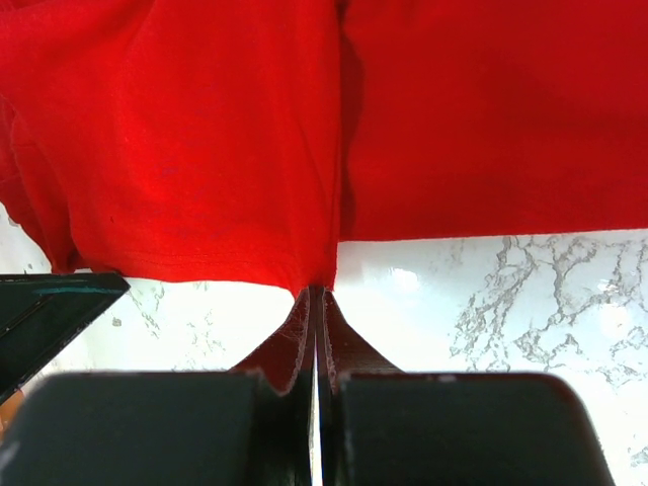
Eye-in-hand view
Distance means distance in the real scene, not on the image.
> From the spot at pixel <522, 159>, how far is the spot at pixel <633, 124>?
I get 3.0 cm.
> The spot at pixel <376, 72> — depth?
The spot at pixel <376, 72> sits about 13.8 cm away.
> Estimate, in the real 3D scene, the distance from the spot at pixel <467, 215> to the spot at pixel <376, 72>.
Straight line: 6.0 cm.
> is the camera less than 24 cm away from the spot at pixel <522, 159>
Yes.
> Work out whether the spot at pixel <629, 196> or the spot at pixel <75, 83> is the more distant one.
The spot at pixel <75, 83> is further.
> How much distance lies between the spot at pixel <75, 83> and the spot at pixel <629, 196>, point to point?
I'd say 23.5 cm.
> From where this photo was taken, how far away is the spot at pixel <633, 124>?
About 11.4 cm.
